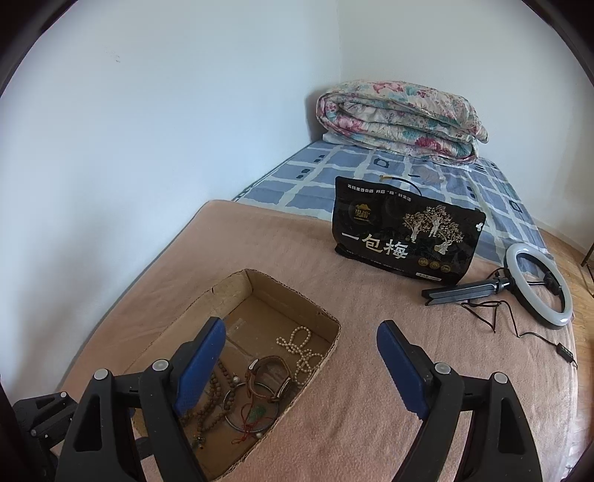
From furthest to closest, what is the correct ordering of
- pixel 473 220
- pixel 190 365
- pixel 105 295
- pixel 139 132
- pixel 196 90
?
pixel 196 90, pixel 105 295, pixel 139 132, pixel 473 220, pixel 190 365

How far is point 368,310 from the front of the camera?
1.069ft

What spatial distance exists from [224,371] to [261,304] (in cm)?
11.8

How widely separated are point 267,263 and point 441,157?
86.5 cm

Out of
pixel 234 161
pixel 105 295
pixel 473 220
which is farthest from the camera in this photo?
pixel 234 161

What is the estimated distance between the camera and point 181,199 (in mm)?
472

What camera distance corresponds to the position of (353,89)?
0.71 meters

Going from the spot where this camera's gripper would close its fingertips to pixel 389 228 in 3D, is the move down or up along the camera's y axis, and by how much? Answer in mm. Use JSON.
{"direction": "up", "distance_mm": 81}

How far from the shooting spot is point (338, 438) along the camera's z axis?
19.9cm

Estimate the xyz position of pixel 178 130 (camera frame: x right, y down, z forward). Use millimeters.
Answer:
(-264, -279, 393)

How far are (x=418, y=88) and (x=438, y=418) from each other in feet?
3.35

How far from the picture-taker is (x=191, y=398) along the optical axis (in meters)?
0.07

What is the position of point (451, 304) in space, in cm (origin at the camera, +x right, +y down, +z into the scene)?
(25.5, 7.9, 31.3)

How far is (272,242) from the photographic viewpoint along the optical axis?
445 mm

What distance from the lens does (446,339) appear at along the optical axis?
0.899ft

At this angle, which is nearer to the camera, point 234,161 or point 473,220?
point 473,220

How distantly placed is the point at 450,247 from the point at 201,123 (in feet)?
1.88

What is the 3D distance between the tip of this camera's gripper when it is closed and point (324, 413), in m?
0.18

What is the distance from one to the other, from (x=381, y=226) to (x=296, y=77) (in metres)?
0.77

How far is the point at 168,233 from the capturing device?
1.520 ft

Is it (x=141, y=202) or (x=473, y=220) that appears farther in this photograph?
(x=141, y=202)

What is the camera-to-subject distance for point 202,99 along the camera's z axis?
41.0 centimetres

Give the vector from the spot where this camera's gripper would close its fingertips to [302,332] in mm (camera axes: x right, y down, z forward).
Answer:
(5, 67, 176)

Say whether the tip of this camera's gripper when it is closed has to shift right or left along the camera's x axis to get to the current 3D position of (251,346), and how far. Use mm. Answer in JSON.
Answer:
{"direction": "left", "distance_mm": 65}

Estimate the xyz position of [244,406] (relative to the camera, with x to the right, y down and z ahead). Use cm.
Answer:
(-6.6, 18.1, 23.0)

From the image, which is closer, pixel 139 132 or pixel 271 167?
pixel 139 132

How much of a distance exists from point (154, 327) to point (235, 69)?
0.65 metres
